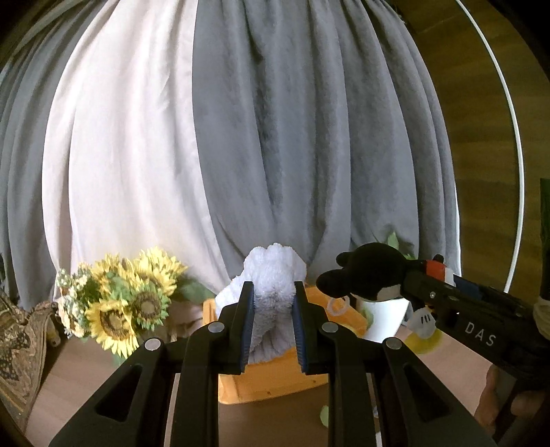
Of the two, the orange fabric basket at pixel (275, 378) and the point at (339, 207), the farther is the point at (339, 207).
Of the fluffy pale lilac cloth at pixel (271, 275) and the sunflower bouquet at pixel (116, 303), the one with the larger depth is the sunflower bouquet.
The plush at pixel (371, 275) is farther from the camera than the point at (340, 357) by 0.100 metres.
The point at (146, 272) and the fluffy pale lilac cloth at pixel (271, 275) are 0.316 metres apart.
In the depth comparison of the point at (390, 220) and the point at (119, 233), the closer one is the point at (119, 233).
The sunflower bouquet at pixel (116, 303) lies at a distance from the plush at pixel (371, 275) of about 0.309 metres.
